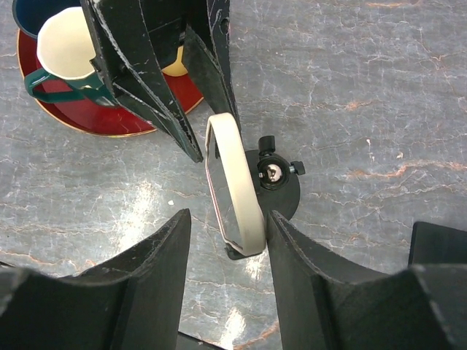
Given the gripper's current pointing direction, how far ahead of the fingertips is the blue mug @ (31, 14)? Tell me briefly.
Around 30.2 cm forward.
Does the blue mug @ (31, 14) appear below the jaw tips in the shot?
No.
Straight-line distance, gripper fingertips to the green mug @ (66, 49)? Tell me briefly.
About 27.8 cm.
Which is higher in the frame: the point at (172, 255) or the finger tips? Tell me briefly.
In the frame, the finger tips appear higher than the point at (172, 255).
